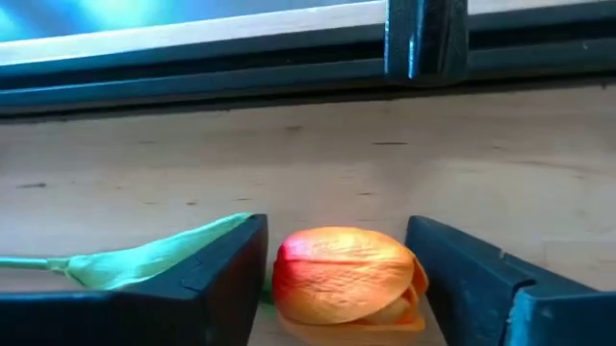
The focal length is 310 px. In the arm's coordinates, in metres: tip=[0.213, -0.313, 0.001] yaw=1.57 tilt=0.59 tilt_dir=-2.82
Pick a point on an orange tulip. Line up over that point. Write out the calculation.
Orange tulip: at (347, 274)
Where the gripper would land: (345, 226)
Offset right in the picture ≈ 0.004 m
Offset up in the picture ≈ -0.014 m
Picture right, in the arm's axes = (cos(yaw), sin(yaw)) = (cos(1.57), sin(1.57)) = (0.001, 1.000)
Picture up, in the arm's axes = (-sin(yaw), cos(yaw)) = (-1.000, 0.001)
Move = offset right × picture right + offset up × picture up = 0.004 × (0.001, 1.000) + (-0.014) × (-1.000, 0.001) = (0.014, 0.004) m
Target = tip + move = (0.213, -0.313) + (0.014, 0.004) = (0.227, -0.309) m
Distance to move = √(0.014² + 0.004²) = 0.015 m
Lined up before moving (within 0.02 m)? 0.015 < 0.02, so yes
